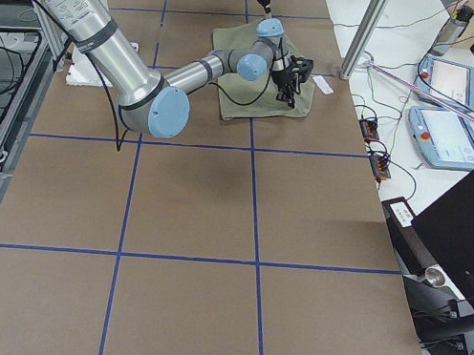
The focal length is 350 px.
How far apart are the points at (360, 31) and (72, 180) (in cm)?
113.7
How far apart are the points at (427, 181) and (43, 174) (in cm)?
135.5
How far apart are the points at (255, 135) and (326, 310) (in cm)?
60.0
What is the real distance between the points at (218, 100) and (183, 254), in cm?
61.7
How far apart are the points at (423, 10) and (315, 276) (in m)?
1.721
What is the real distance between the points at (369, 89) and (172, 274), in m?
1.195
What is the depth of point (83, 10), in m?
0.637
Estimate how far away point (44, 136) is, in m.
1.262
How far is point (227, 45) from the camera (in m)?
1.532
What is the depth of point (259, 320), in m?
0.917
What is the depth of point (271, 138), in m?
1.266
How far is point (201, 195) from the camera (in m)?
1.128
